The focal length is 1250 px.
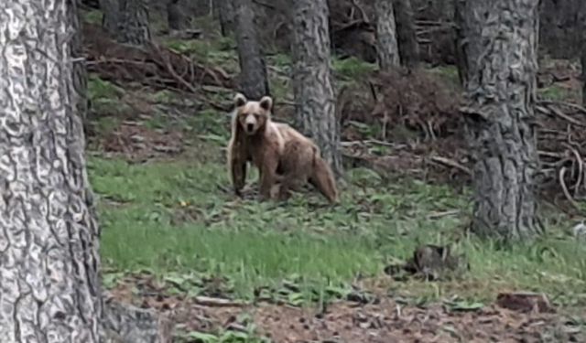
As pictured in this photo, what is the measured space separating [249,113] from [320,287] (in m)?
7.22

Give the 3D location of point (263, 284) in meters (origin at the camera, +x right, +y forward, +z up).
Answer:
(-0.18, 7.67, -0.70)

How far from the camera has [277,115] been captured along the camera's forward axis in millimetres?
20766

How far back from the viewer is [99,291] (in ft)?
15.2

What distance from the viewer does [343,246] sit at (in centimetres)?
987

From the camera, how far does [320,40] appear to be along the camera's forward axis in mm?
15258

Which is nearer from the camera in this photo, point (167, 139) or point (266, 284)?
point (266, 284)

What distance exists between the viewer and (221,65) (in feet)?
83.1

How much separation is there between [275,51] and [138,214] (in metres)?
16.9

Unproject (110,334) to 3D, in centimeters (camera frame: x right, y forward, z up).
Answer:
(-78, 533, -70)

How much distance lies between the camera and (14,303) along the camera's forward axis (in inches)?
173

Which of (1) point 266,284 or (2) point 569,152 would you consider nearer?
(1) point 266,284

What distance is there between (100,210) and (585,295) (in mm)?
5232

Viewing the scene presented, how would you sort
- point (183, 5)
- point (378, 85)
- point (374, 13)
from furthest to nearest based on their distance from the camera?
point (183, 5) → point (374, 13) → point (378, 85)

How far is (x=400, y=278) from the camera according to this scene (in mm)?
8375

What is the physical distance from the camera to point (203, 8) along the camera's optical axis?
3553cm

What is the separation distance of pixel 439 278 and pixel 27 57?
4590 mm

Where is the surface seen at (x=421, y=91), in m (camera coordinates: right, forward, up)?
(2.13, 20.62, 1.32)

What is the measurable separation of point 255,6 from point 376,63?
4516 mm

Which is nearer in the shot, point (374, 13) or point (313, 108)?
point (313, 108)

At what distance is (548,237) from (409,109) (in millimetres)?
9432

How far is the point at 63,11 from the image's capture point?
452 centimetres

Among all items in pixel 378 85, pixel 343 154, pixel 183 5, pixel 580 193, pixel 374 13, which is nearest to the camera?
pixel 580 193
